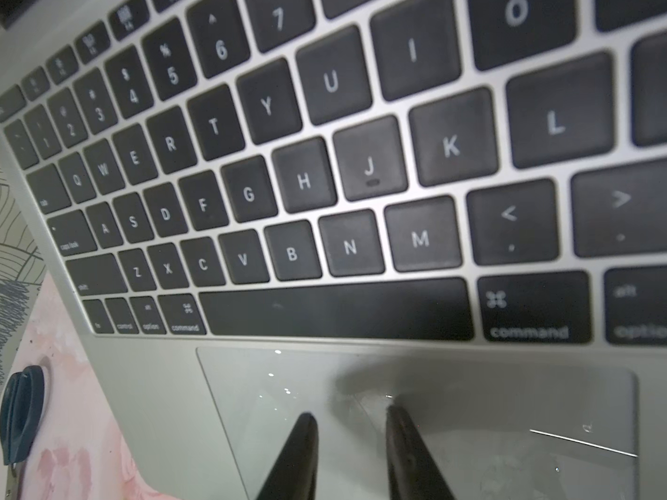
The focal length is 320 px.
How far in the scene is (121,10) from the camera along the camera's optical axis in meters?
0.09

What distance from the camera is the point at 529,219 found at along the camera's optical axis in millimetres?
64

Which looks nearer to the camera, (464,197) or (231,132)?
(464,197)

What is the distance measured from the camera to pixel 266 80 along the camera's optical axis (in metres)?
0.08

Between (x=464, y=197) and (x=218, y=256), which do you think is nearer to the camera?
(x=464, y=197)

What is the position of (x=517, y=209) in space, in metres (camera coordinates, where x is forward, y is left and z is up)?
(0.065, -0.039, 0.008)

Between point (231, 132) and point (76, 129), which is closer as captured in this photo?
point (231, 132)

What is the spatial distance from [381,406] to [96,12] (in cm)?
14.0

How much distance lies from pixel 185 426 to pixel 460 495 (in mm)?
121

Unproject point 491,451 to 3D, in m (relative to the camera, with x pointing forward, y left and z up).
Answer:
(0.086, -0.044, -0.052)

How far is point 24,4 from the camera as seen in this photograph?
10.9 centimetres

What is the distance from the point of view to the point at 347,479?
11.5 cm

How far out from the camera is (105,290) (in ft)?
0.47

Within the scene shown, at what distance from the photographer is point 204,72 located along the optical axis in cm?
8.8

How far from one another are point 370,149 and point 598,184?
0.151ft

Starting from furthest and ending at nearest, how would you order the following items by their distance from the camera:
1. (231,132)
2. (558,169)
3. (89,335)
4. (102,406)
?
(102,406) > (89,335) > (231,132) > (558,169)

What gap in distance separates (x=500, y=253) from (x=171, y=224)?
10.3cm

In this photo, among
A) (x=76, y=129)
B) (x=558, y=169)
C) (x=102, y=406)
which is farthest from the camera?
(x=102, y=406)

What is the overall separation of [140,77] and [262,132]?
45mm

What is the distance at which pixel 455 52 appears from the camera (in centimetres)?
6.1

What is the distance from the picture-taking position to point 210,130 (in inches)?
3.68

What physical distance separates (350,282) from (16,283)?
18.16 inches

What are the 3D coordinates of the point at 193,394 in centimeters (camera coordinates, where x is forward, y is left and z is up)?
(13.9, 6.0, -5.8)
